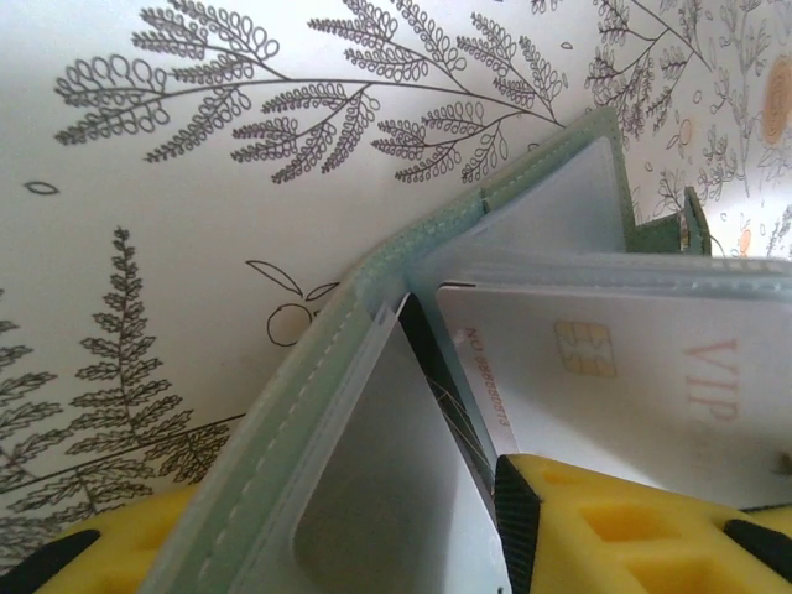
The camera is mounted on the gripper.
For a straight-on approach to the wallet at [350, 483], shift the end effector 1.1 centimeters to the left and 0.1 centimeters down.
